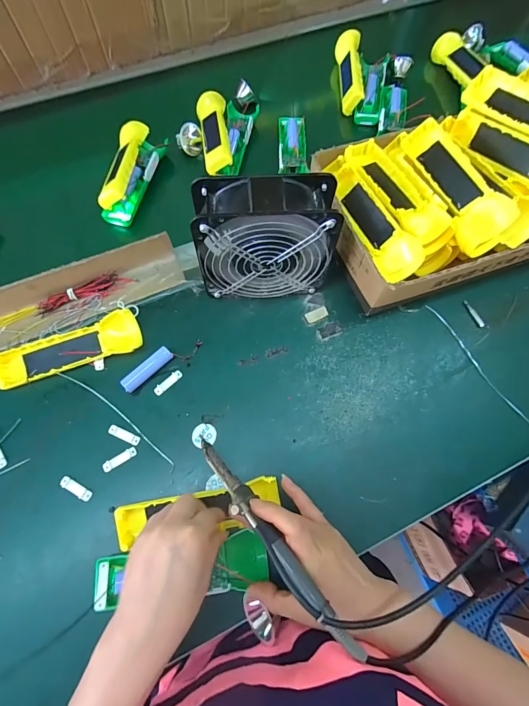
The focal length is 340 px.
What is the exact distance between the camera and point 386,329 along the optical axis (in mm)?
448

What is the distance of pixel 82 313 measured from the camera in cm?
44.1

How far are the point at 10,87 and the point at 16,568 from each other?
75.1 centimetres

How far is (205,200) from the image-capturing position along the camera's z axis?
35.4 cm

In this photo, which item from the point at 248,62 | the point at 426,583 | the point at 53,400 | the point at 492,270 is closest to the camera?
the point at 53,400

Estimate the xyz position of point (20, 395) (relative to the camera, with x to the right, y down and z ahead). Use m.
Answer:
(-0.285, 0.050, 0.400)

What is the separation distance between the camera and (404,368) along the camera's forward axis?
1.408 ft

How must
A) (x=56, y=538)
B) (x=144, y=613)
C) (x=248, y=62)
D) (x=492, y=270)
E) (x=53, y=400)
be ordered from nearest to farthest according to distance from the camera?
(x=144, y=613), (x=56, y=538), (x=53, y=400), (x=492, y=270), (x=248, y=62)

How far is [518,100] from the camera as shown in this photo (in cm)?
41.3

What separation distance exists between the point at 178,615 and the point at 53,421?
0.843ft

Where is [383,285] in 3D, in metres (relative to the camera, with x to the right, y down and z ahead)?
(0.134, -0.076, 0.385)

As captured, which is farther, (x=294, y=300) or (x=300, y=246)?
(x=294, y=300)

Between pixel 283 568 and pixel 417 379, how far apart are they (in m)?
0.272

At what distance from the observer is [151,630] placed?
0.769 feet

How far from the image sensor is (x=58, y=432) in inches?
15.31

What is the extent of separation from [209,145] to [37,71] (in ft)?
1.157

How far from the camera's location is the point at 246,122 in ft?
1.832

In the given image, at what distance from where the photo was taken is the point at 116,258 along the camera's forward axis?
434mm

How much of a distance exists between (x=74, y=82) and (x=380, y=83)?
566 millimetres

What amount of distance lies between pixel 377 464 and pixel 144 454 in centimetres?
26.3

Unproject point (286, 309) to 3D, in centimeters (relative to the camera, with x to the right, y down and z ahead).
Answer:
(2.9, -5.7, 45.3)

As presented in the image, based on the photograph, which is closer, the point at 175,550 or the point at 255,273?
the point at 175,550

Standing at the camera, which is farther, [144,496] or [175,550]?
[144,496]
